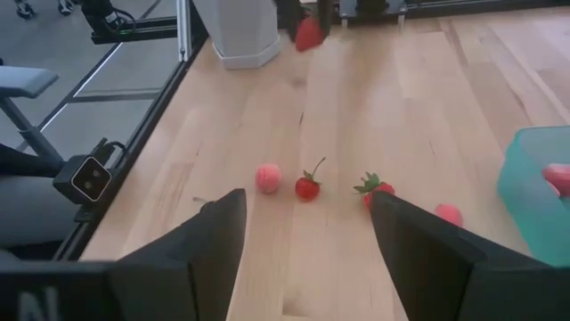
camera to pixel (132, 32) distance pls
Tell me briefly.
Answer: About 0.691 metres from the camera.
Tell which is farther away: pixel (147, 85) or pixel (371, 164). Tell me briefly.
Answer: Farther: pixel (147, 85)
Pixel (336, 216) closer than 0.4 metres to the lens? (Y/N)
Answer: Y
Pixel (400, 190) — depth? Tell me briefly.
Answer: I'd estimate 0.320 metres.
